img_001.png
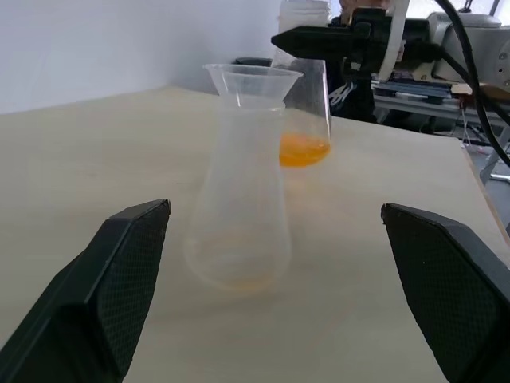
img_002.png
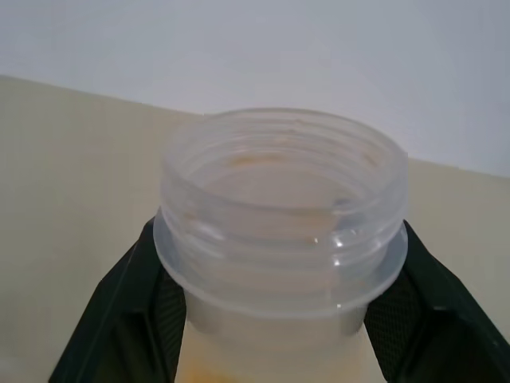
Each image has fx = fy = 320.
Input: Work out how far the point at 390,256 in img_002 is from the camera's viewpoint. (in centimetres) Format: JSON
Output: {"answer_cm": 6.8}
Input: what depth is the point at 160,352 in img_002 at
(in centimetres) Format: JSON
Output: {"answer_cm": 6.3}
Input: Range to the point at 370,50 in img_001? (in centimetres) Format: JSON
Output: {"answer_cm": 26.4}
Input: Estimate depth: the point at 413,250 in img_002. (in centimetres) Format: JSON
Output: {"answer_cm": 6.9}
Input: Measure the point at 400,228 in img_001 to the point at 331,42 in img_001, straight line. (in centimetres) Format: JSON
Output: {"answer_cm": 22.7}
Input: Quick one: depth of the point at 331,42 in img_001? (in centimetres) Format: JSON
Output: {"answer_cm": 26.9}
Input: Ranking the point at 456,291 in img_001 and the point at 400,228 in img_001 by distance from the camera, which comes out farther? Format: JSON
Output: {"answer": "point at 400,228 in img_001"}
